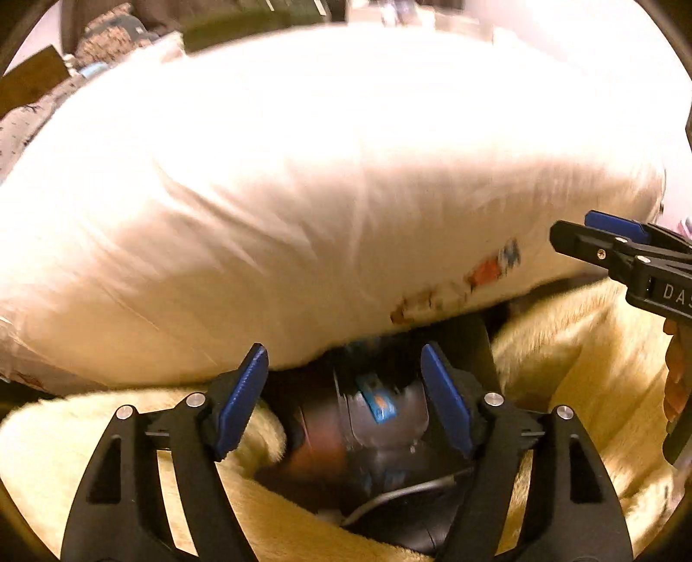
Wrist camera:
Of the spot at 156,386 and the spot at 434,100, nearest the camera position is the spot at 434,100.
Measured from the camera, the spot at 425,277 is 174 millimeters away.
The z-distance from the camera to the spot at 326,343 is 229 millimeters.
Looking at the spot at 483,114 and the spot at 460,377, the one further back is the spot at 483,114.
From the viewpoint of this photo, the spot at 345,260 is 134 millimeters away.
